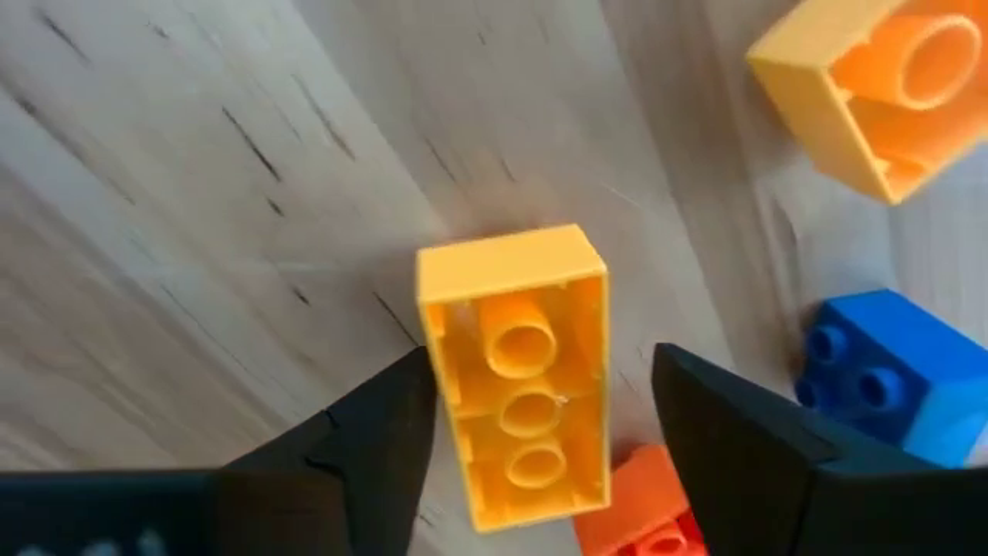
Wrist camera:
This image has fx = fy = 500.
- How far across, left or right, is the upturned yellow block at [517, 371] from the jaws?
- Estimate: 7 mm left.
